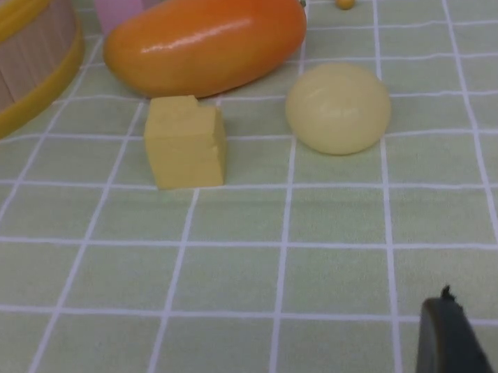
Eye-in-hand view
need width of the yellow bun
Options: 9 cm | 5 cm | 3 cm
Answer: 5 cm
